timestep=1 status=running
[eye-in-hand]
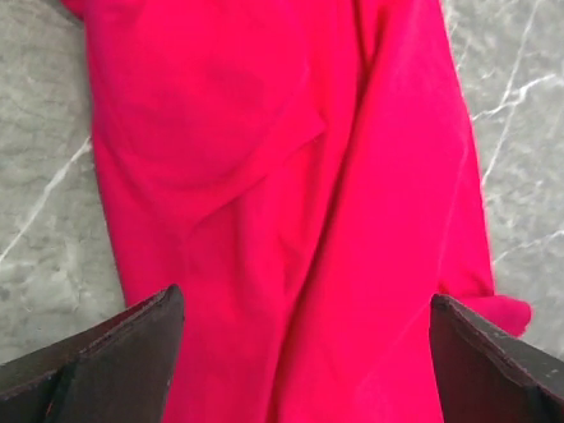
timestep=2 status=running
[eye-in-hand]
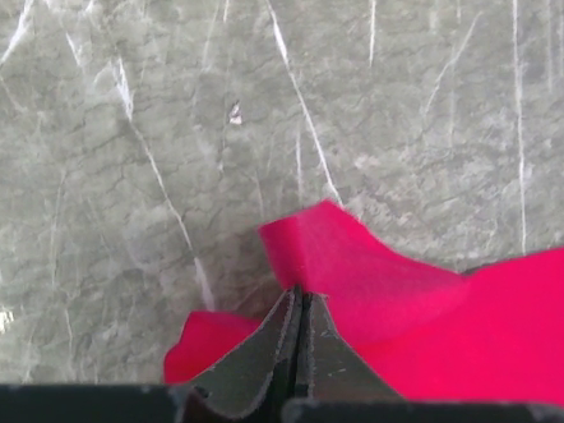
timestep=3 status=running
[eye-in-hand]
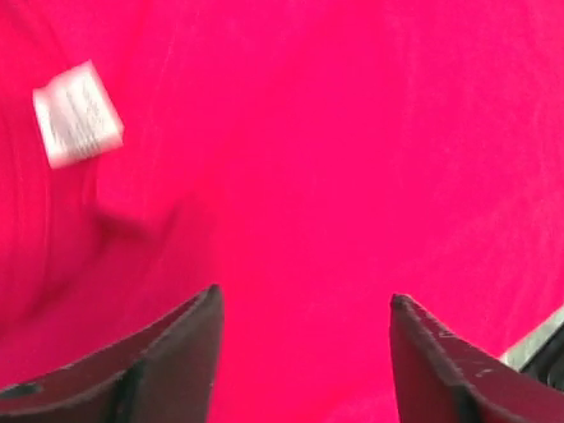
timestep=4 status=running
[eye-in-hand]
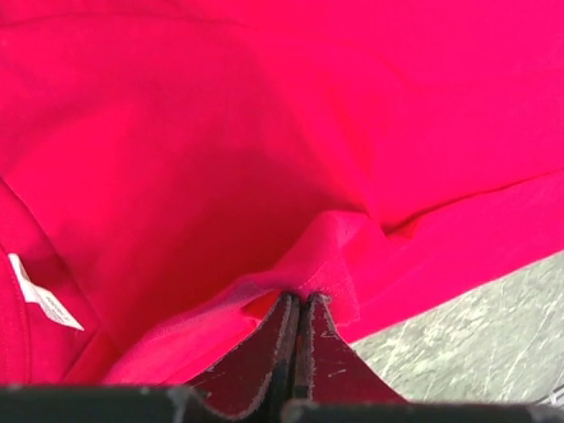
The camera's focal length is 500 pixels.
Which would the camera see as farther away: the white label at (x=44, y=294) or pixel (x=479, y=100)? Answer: pixel (x=479, y=100)
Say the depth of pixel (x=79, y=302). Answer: 242mm
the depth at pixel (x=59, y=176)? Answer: 215mm
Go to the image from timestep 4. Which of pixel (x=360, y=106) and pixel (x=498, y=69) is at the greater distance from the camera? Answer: pixel (x=498, y=69)
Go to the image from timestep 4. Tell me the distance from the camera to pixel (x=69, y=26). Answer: 195mm
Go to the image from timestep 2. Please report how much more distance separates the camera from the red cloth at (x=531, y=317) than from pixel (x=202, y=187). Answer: 88mm
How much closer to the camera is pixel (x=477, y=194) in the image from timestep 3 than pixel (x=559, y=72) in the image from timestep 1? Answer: 176mm
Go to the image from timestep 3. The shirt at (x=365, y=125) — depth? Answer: 313mm
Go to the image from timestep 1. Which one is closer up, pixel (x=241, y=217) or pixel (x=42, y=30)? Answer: pixel (x=42, y=30)
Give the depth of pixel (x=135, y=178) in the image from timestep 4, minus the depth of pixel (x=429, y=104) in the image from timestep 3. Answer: -125mm
